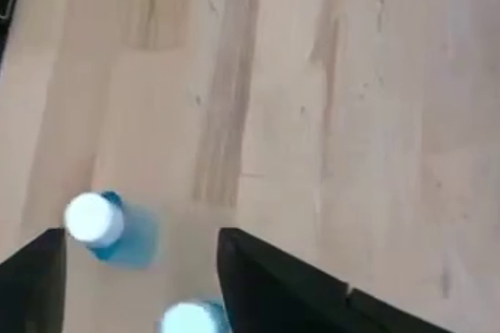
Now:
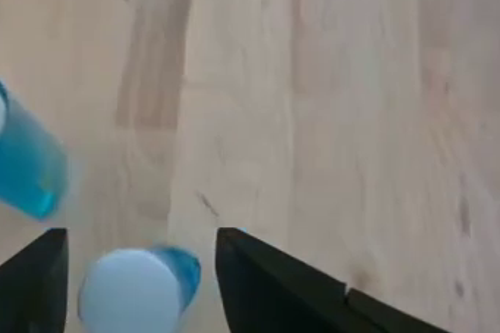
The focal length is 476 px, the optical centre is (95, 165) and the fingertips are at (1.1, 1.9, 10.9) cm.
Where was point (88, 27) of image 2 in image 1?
[171, 124]
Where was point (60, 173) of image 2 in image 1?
[153, 239]
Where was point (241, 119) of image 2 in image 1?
[283, 202]
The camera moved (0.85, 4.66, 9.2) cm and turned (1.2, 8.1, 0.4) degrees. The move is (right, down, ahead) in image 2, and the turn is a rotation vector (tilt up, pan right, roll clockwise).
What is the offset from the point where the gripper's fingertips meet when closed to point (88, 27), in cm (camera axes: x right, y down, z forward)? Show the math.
Same point in image 1: (171, 124)
Lens distortion: small
Corrected for the turn = (171, 124) rotated by (-1.2, -8.1, -0.4) degrees = (103, 134)
Parallax in y = 134 - 27 = 107 px
Pixels from centre = 134 - 165 = -31 px
Depth = (focal length * move down - pixels from centre * move ahead) / parallax = (476 * 4.66 - (-31) * 9.2) / 107 = (2218.16 - (-285.2)) / 107 = 2503.36 / 107 = 23.4 cm
Right of the camera = (x - centre x) * depth / focal length = (88 - 95) * 23.4 / 476 = -0.3 cm
Down from the camera = (y - centre y) * depth / focal length = (27 - 165) * 23.4 / 476 = -6.8 cm
From the fingertips = (right, down, depth) - fingertips = (-0.3, -6.8, 23.4) - (1.1, 1.9, 10.9) = (-1.4, -8.7, 12.5) cm
Between the fingers? no
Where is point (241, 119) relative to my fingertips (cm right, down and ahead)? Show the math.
Same point in image 1: (283, 202)
Lens distortion: small
Corrected for the turn = (283, 202) rotated by (-1.2, -8.1, -0.4) degrees = (209, 209)
Parallax in y = 209 - 119 = 90 px
Pixels from centre = 209 - 165 = 44 px
Depth = (focal length * move down - pixels from centre * move ahead) / parallax = (476 * 4.66 - 44 * 9.2) / 90 = (2218.16 - 404.8) / 90 = 1813.36 / 90 = 20.1 cm
Right of the camera = (x - centre x) * depth / focal length = (241 - 95) * 20.1 / 476 = 6.2 cm
Down from the camera = (y - centre y) * depth / focal length = (119 - 165) * 20.1 / 476 = -1.9 cm
From the fingertips = (right, down, depth) - fingertips = (6.2, -1.9, 20.1) - (1.1, 1.9, 10.9) = (5.1, -3.8, 9.2) cm
Between the fingers? no
